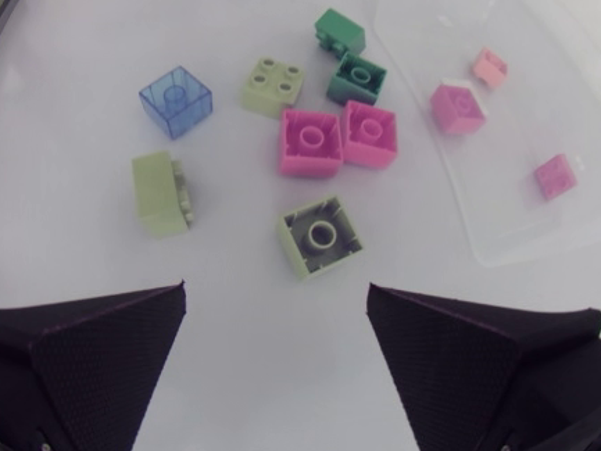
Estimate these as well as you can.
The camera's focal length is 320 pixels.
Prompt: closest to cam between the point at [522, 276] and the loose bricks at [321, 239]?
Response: loose bricks at [321, 239]

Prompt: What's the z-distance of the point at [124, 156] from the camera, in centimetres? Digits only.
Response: 16.2

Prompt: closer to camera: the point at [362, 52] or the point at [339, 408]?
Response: point at [339, 408]

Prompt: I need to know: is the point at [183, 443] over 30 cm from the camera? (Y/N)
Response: N

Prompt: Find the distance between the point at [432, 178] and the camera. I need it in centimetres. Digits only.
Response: 19.7

